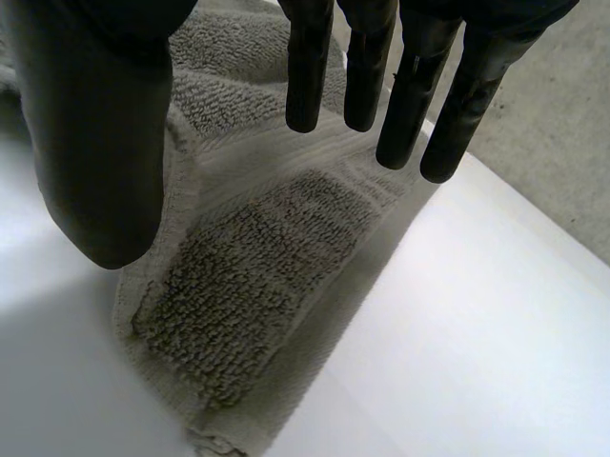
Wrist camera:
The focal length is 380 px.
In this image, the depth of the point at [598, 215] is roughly 53 centimetres.
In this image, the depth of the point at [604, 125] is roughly 49 centimetres.
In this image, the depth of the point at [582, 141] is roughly 51 centimetres.
